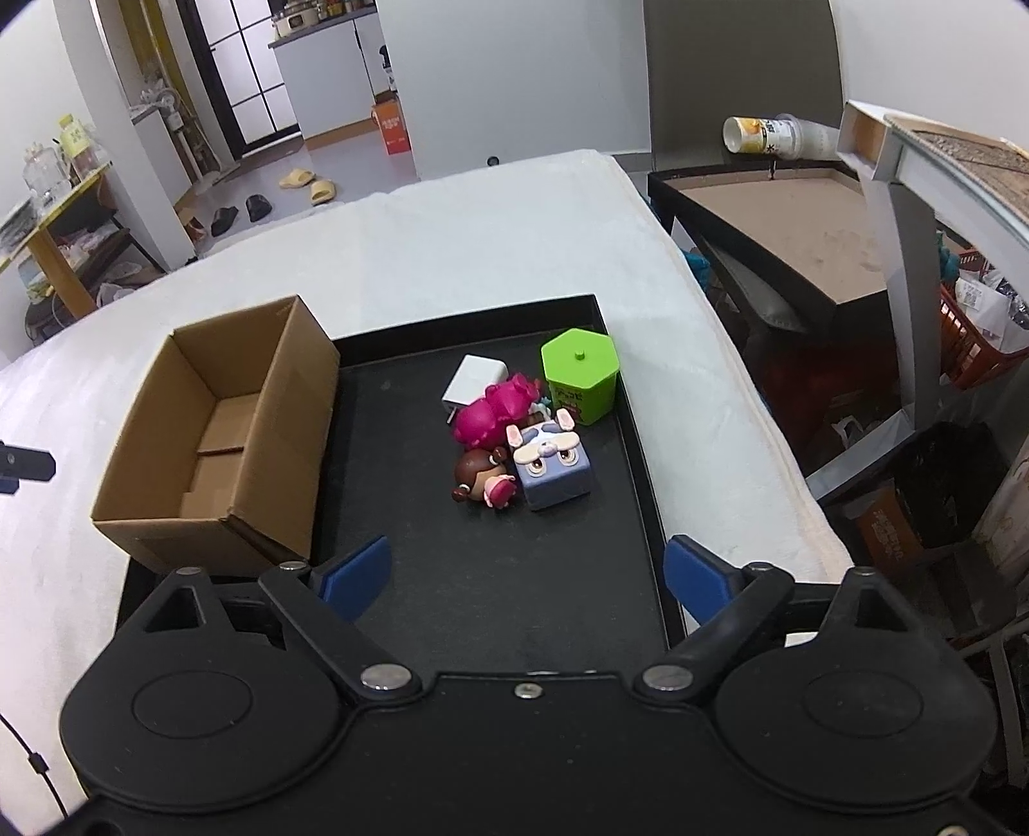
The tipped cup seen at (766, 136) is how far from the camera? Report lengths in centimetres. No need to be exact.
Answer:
58
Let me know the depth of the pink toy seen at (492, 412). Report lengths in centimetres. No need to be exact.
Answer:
31
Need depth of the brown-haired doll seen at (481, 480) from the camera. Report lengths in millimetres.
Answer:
303
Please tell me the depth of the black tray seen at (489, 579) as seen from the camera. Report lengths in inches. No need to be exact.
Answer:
11
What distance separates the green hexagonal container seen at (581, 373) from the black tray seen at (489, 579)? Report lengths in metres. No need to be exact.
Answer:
0.15
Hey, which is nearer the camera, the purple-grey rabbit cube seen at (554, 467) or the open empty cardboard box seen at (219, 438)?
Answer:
purple-grey rabbit cube
